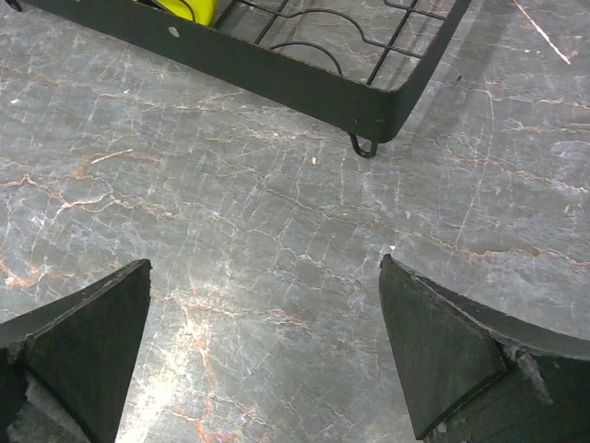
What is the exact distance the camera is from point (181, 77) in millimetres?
316

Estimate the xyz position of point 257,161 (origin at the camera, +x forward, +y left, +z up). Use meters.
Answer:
(0.284, 0.027, 0.043)

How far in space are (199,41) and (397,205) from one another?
0.541ft

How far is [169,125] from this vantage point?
0.991 feet

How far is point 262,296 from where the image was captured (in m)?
0.252

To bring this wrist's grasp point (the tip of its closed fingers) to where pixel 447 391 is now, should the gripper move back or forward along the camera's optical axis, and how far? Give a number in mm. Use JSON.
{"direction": "back", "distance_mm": 54}

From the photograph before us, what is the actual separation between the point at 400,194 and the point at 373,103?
7.2 cm

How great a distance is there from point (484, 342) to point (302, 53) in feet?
0.918

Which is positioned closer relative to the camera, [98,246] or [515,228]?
[515,228]

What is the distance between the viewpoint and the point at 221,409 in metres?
0.232

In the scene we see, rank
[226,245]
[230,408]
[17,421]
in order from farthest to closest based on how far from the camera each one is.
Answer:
1. [226,245]
2. [230,408]
3. [17,421]

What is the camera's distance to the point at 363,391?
0.228 meters

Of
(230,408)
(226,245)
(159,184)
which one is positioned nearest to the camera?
(230,408)

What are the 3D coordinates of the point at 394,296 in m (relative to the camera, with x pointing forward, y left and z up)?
(0.132, -0.032, -0.025)

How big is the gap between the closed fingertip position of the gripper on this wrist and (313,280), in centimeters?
10.7

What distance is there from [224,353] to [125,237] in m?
0.109

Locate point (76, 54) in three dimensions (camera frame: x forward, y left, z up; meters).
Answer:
(0.338, 0.193, 0.147)

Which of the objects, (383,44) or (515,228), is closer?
(515,228)

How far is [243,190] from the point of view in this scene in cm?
27.7

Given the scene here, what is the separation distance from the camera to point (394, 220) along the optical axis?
0.852 feet

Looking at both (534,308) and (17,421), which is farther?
(534,308)

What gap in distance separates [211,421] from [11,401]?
0.186 m

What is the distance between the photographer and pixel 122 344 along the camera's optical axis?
0.116 metres

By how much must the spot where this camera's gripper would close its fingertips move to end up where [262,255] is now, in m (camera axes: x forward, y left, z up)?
(0.112, 0.010, -0.005)

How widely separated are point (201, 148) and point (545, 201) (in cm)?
23.0

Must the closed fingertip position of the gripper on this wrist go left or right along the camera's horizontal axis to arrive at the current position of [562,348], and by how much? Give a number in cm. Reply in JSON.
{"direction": "right", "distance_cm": 5.8}

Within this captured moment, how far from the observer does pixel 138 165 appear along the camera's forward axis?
29.3cm
